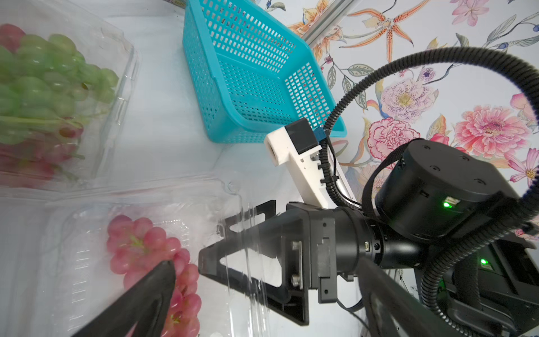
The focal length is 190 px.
### With depth held fixed, what translation aligns the gripper with the teal basket at (261, 86), in cm? Leave out the unit. Use signs: + is left and up.
[1.4, 3.9]

### How much space is there between your fingertips and the container at (66, 88), in cm? Leave out the unit.
21.2

### How much farther forward along the gripper's pointing direction is the teal basket at (261, 86) than the fingertips, in cm? Leave out the unit.
42.9

